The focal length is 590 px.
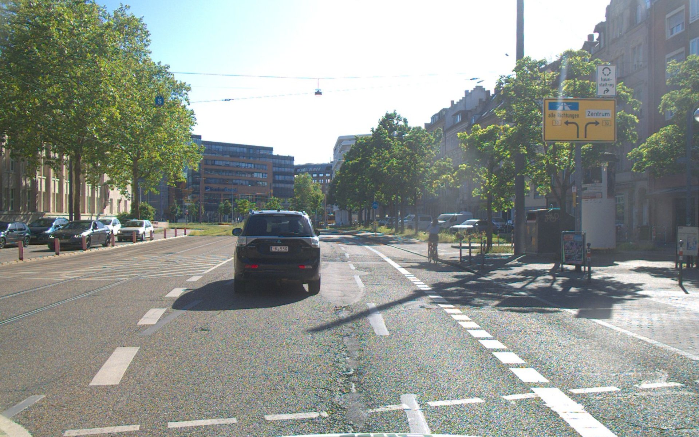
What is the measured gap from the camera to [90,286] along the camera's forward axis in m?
13.5

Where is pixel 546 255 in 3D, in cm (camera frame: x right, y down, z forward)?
(740, 151, 2272)

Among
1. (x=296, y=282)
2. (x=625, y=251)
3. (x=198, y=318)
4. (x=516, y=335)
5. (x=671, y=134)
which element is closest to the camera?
(x=516, y=335)

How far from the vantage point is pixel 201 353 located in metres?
6.70

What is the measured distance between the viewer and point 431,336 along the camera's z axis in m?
7.77

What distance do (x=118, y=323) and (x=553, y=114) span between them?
13631 mm

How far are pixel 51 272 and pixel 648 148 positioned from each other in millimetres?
20566

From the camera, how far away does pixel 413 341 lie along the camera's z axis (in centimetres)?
748

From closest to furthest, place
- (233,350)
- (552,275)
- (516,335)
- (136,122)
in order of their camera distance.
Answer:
(233,350) < (516,335) < (552,275) < (136,122)

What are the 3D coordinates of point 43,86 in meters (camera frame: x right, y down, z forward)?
(-17.21, -6.77, 32.48)

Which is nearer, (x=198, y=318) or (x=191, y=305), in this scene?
(x=198, y=318)

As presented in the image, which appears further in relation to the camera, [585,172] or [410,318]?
[585,172]

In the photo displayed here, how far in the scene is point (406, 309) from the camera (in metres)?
10.1

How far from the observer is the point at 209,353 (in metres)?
6.60

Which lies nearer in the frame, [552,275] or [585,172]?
[552,275]

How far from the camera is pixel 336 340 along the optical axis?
7.53 meters

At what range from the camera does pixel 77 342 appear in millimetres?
7273

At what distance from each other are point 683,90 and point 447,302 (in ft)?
56.5

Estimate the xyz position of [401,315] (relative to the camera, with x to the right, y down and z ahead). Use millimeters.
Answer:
(743, 1549, 9451)

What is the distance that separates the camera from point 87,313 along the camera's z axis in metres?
9.50

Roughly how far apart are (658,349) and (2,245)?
33636 mm

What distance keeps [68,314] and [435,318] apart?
604 centimetres

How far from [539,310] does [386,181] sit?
1633 inches
